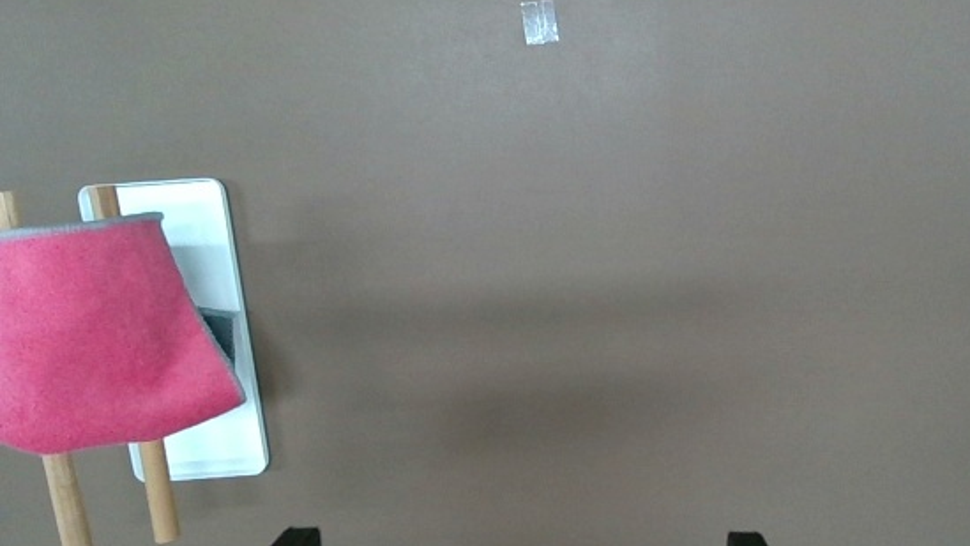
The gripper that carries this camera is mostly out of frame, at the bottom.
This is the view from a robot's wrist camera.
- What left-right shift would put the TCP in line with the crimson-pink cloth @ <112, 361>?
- 0.272 m to the left to line up with the crimson-pink cloth @ <112, 361>.
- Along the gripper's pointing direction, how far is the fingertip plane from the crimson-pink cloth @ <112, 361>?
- I'd say 0.252 m.
